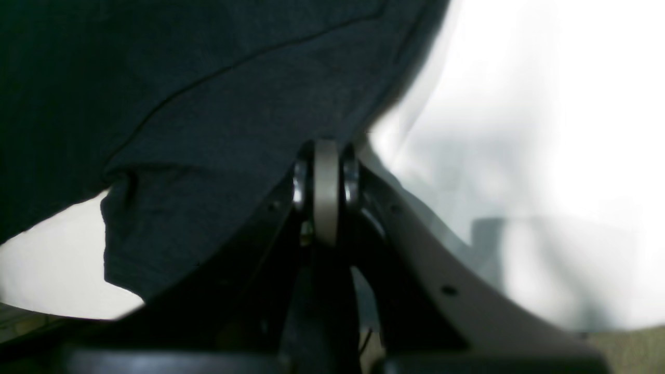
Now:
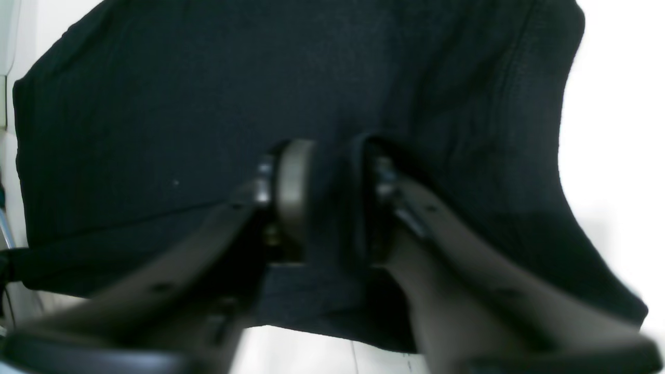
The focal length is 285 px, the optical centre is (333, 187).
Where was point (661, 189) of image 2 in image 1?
out of view
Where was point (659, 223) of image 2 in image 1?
out of view
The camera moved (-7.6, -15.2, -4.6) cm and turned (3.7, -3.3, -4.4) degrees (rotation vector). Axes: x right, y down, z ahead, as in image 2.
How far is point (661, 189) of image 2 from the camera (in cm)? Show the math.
Match in image 1: out of view, so can't triangulate
Depth: about 12.5 cm
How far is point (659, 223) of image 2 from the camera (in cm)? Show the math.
Match in image 1: out of view, so can't triangulate
Depth: about 12.6 cm
